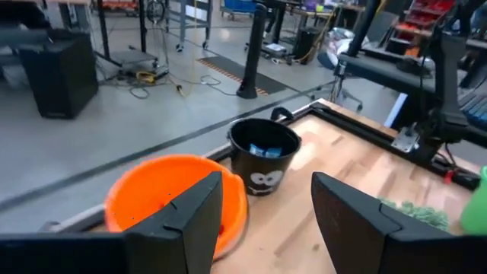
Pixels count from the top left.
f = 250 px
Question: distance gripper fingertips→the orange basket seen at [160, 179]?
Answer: The distance from the fingertips to the orange basket seen at [160, 179] is 297 mm.

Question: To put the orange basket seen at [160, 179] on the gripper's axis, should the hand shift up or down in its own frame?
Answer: For pointing at the orange basket seen at [160, 179], the required vertical shift in gripper coordinates is down.

